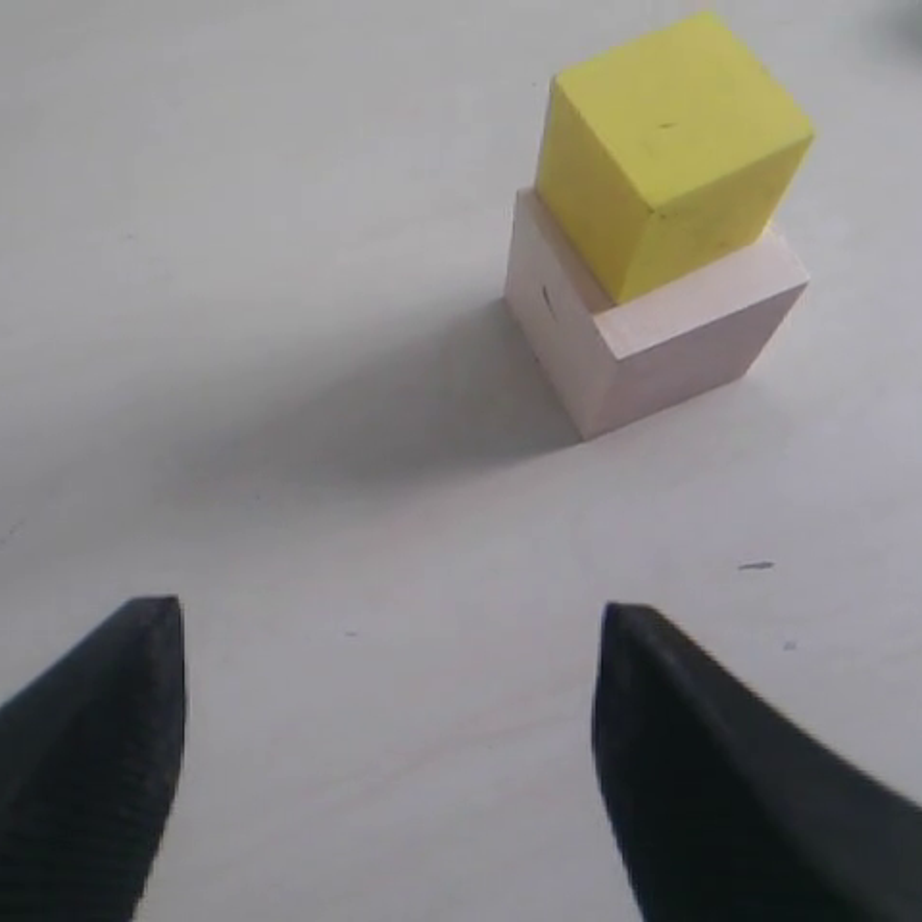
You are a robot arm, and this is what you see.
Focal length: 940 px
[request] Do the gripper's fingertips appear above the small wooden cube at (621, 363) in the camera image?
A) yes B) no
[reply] B
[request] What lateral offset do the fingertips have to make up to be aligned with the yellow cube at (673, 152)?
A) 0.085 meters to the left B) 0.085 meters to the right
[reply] B
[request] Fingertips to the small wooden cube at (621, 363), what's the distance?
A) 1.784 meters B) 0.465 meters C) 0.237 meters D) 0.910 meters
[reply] C
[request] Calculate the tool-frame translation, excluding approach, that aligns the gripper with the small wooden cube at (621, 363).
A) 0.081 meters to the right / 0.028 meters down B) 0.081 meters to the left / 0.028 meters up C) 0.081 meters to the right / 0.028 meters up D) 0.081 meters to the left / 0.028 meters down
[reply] A
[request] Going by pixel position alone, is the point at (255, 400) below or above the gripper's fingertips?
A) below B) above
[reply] B
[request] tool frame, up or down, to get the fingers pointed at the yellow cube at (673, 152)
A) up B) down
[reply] A
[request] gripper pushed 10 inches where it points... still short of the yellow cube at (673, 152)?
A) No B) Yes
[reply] A
